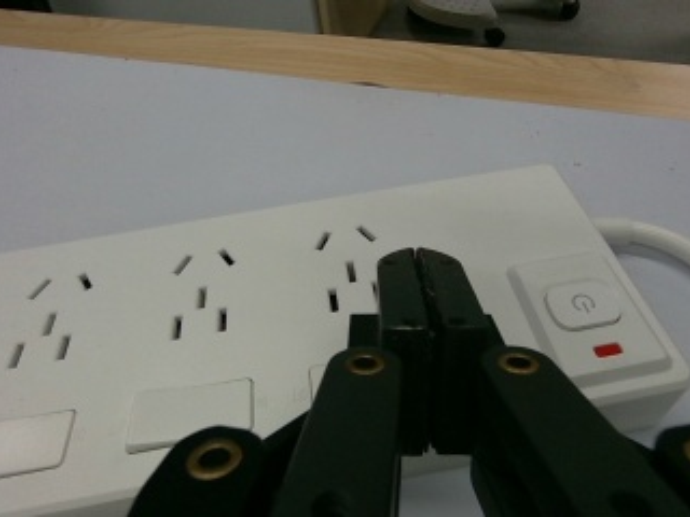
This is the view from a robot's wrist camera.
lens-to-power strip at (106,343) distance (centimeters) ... 13
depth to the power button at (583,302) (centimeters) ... 12
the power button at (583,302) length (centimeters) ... 2
